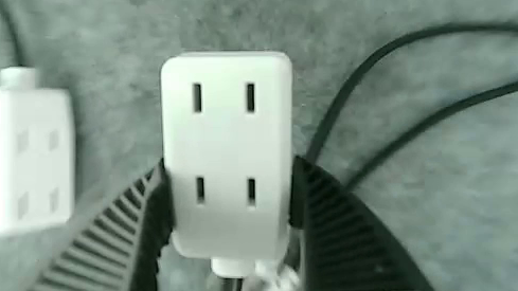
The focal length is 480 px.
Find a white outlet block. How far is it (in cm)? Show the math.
Position in the image: (226, 139)
Edges: (226, 52), (228, 259)
Apparent size = sqrt((228 - 226)**2 + (259 - 52)**2) = 207 px
Physical size ~ 5.2 cm
Depth = focal length * physical size / apparent size = 480 * 5.2 / 207 = 12.1 cm
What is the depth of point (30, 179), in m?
0.161
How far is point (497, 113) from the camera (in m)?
0.174
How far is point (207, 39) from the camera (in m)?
0.175
